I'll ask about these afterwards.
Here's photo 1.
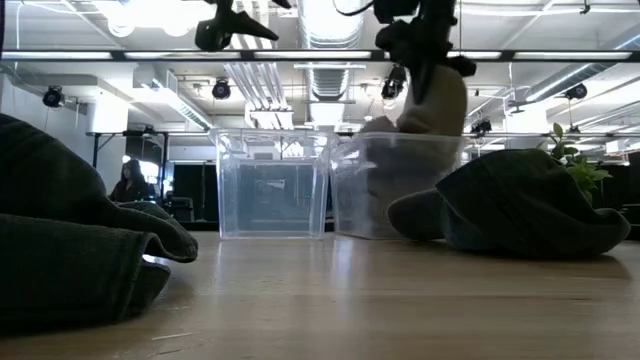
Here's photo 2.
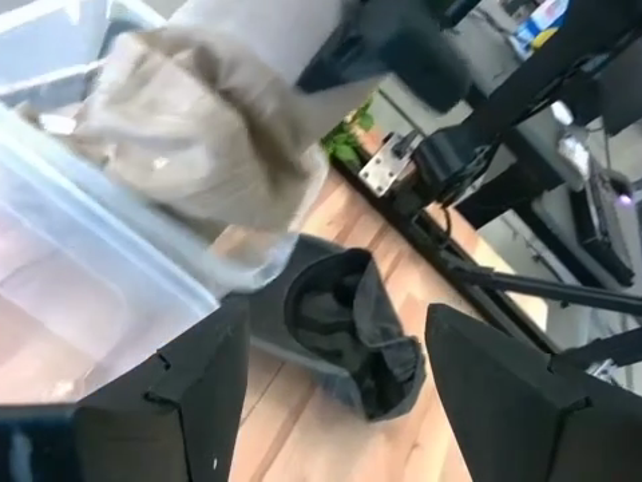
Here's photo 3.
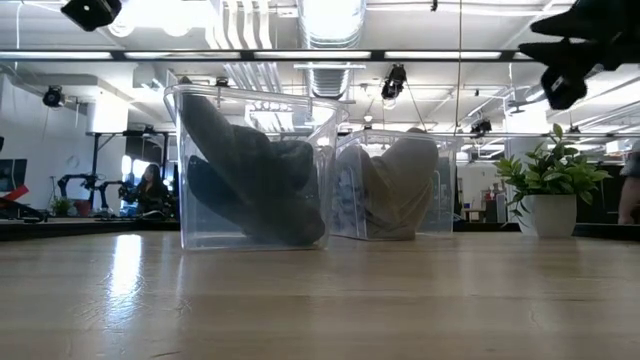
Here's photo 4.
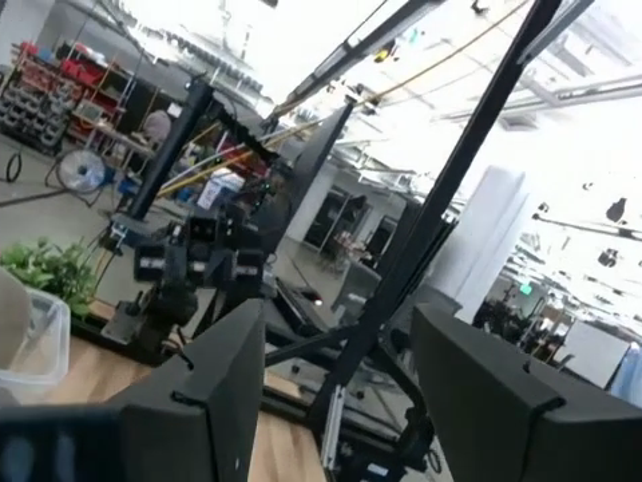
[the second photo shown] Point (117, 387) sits 0.062 metres from the camera.
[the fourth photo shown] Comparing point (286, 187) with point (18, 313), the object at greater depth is point (286, 187).
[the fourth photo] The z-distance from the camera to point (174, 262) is 0.623 metres.
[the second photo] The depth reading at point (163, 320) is 0.422 metres.
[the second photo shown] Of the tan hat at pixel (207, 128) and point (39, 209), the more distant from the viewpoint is point (39, 209).
